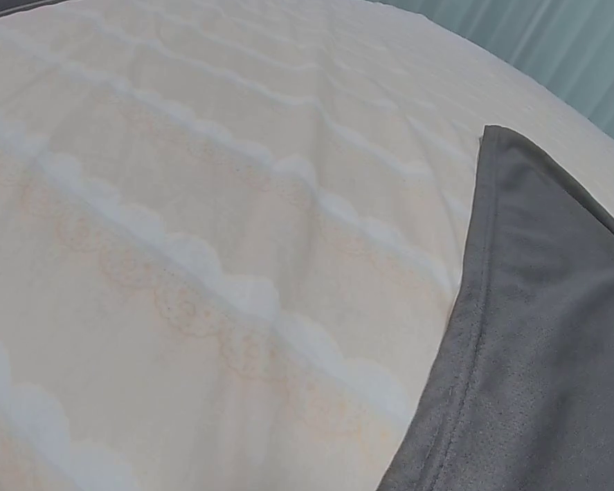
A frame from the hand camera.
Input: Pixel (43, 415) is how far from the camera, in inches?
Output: ~3 inches
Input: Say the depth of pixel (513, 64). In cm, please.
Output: ~131 centimetres
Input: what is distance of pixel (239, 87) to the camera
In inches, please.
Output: ~10 inches
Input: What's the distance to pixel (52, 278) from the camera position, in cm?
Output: ~12 centimetres
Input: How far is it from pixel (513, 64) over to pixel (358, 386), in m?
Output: ~1.66 metres
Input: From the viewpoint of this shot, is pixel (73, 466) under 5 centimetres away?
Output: Nope
